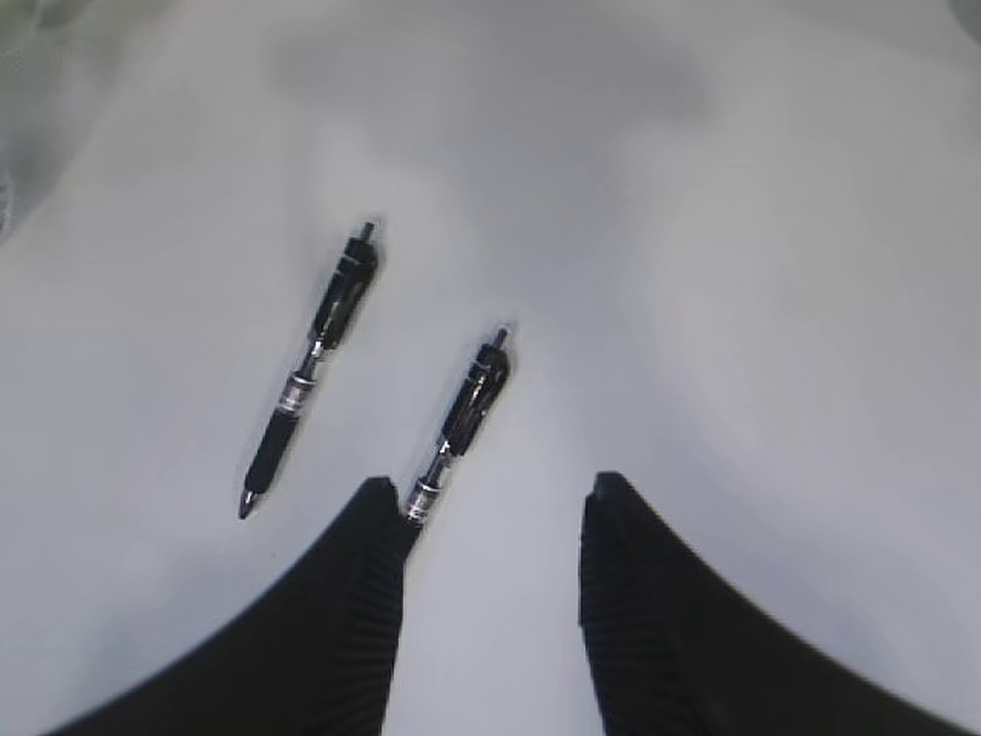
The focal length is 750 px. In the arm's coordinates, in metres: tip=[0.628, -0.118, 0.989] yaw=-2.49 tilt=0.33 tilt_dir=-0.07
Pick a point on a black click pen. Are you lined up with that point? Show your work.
Black click pen: at (356, 269)
Going straight down, the gripper lands at: (598, 305)
Error right in the picture: about -0.102 m
Error up in the picture: about 0.013 m
Picture right, in the arm's axes = (cos(yaw), sin(yaw)) = (cos(-2.49), sin(-2.49)) = (-0.795, -0.606)
Picture up, in the arm's axes = (-sin(yaw), cos(yaw)) = (0.606, -0.795)
Move = error right * picture right + error up * picture up = -0.102 * (-0.795, -0.606) + 0.013 * (0.606, -0.795) = (0.089, 0.051) m
New position = tip + move = (0.628, -0.118) + (0.089, 0.051) = (0.717, -0.067) m
Length of the move = sqrt(0.089^2 + 0.051^2) = 0.103 m
Lined up (within 0.02 m)? 0.103 >= 0.02, so no
